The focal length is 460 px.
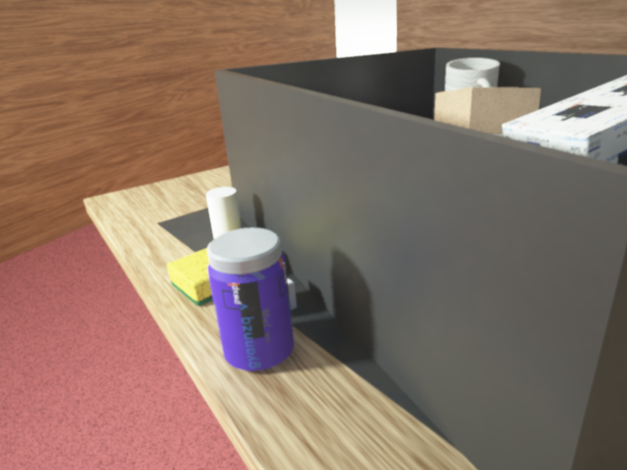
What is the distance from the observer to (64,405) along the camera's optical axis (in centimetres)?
149.8

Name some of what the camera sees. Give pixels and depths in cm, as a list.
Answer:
- jar (251, 298): 37.2 cm
- box (485, 106): 46.8 cm
- cylinder (223, 210): 58.9 cm

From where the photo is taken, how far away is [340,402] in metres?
0.37

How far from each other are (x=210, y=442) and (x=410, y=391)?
3.700 feet

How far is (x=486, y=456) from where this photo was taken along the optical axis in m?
0.29

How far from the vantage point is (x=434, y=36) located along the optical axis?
41.45 inches

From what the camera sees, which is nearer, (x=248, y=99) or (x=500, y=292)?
(x=500, y=292)

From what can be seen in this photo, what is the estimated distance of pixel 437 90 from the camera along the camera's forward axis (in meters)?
0.82

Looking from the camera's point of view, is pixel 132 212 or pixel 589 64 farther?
pixel 132 212

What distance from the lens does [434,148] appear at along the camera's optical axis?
265 mm

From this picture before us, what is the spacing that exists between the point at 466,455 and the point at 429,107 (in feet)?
2.15

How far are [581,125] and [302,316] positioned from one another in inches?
12.05

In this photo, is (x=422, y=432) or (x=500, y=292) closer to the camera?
(x=500, y=292)

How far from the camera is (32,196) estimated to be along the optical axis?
254.9 cm

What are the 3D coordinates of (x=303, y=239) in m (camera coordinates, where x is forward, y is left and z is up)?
(0.500, 0.011, -0.004)

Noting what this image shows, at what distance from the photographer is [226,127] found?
26.57 inches

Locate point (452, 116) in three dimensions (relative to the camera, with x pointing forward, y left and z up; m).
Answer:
(0.506, -0.155, 0.132)

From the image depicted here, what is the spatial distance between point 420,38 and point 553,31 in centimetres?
33.5
